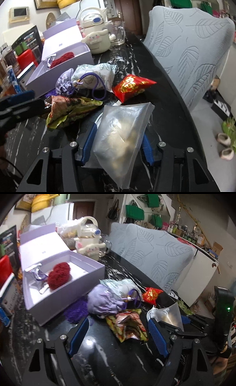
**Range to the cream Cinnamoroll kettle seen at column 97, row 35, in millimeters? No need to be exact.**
286

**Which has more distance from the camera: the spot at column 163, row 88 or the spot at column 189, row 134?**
spot at column 163, row 88

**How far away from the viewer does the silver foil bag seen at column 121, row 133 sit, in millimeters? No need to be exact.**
94

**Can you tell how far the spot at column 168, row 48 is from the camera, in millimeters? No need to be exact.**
338

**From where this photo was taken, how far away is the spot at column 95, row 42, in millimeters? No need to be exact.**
305

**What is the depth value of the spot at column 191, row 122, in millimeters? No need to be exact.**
123

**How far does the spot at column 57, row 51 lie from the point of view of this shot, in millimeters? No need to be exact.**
361

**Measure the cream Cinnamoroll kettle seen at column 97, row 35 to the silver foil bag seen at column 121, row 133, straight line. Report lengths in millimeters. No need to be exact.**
318

